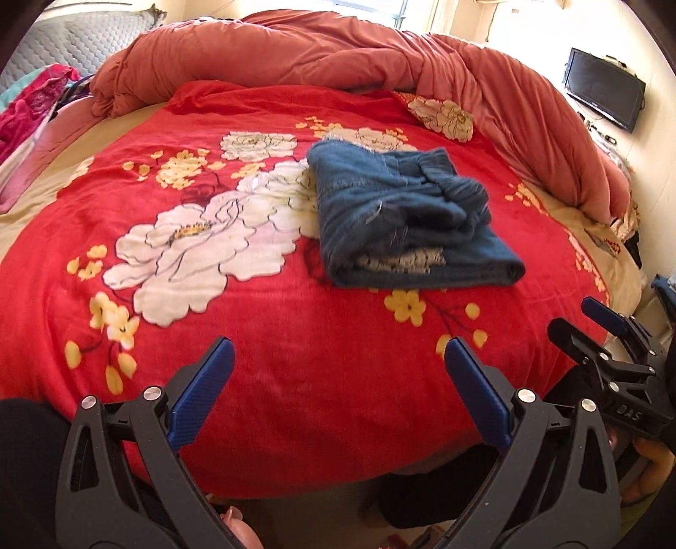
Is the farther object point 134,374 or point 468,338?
point 468,338

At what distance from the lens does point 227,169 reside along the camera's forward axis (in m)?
0.272

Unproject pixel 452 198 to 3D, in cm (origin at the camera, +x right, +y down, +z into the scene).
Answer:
(9.0, -5.5, 18.4)

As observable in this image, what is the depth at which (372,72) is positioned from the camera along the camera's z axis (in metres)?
0.485

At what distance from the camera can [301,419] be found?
121 mm

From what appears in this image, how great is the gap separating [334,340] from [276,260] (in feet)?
0.222

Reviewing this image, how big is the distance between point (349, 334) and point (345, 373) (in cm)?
2.3

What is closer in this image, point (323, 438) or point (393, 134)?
point (323, 438)

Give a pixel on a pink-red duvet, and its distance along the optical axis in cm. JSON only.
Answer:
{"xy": [380, 55], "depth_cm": 46.1}

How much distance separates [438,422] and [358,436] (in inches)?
2.17

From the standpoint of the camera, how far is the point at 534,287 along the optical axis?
0.681 ft

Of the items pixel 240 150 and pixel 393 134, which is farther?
pixel 393 134

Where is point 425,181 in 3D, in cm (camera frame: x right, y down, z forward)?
(8.0, -7.9, 21.7)

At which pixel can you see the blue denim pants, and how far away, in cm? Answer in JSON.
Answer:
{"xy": [402, 220], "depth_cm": 14.9}

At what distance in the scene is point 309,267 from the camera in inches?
6.87

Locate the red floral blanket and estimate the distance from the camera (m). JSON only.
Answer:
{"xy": [211, 295], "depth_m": 0.143}

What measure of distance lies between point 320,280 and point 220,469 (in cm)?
13.6

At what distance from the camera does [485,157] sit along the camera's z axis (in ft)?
1.562

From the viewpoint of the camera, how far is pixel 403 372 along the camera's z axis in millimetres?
144

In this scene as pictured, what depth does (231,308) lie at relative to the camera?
141mm

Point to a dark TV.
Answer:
(604, 93)
